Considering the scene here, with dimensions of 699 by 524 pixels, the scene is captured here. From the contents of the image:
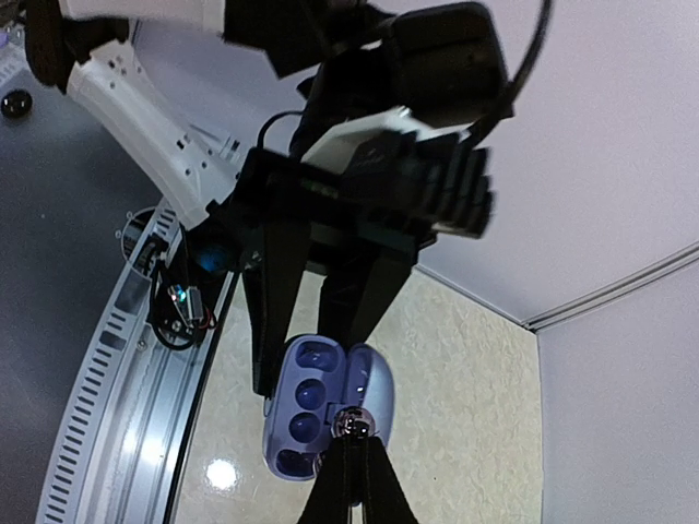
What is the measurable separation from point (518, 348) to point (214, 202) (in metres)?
0.71

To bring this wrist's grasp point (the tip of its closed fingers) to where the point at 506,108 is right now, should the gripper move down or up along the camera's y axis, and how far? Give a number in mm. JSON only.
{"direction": "up", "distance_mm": 128}

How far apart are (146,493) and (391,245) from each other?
354 millimetres

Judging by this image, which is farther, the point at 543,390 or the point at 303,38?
the point at 543,390

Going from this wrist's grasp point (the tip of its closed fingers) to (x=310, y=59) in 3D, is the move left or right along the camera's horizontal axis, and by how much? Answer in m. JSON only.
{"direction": "left", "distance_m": 0.022}

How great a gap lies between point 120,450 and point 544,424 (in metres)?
0.80

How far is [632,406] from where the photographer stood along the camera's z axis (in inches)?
21.91

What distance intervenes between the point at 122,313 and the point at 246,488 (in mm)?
237

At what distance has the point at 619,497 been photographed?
0.48 metres

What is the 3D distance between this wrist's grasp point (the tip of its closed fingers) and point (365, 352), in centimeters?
5.4

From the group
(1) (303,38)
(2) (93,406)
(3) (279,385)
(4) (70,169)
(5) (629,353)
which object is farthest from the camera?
(5) (629,353)

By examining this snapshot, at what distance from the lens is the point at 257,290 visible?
181 mm

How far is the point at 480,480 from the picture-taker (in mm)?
536

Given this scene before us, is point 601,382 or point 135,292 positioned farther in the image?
point 601,382

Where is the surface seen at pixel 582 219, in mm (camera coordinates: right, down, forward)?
(404, -70, 563)

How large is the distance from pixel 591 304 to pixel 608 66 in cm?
57.4

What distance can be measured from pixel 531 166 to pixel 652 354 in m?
0.48

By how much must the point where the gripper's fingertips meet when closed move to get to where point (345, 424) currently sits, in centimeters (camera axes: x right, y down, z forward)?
(-0.3, -0.8, 0.2)

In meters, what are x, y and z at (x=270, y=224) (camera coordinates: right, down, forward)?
(-0.033, -0.015, 0.150)

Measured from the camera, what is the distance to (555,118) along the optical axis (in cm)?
42.5

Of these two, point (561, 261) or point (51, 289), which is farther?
point (561, 261)

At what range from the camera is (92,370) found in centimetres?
31.1

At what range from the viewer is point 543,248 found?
0.64 m

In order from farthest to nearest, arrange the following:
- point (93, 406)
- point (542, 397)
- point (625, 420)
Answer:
point (542, 397), point (625, 420), point (93, 406)

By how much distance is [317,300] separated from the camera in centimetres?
51.6

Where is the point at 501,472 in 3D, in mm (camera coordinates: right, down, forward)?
(277, 389, 571)

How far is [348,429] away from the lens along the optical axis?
0.308 feet
